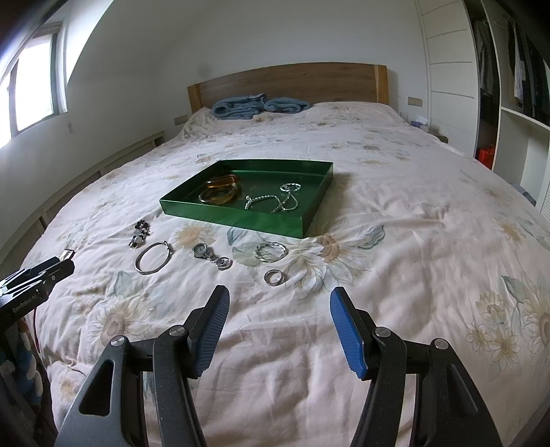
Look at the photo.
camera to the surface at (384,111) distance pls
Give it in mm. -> 1187 mm from the camera.
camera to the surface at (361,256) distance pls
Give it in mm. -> 235 mm from the camera.
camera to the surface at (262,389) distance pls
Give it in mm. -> 138 mm from the camera.
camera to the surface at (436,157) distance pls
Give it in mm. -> 507 mm from the camera.
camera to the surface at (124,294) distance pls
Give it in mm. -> 229 mm from the camera.
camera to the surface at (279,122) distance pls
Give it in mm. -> 1234 mm from the camera.
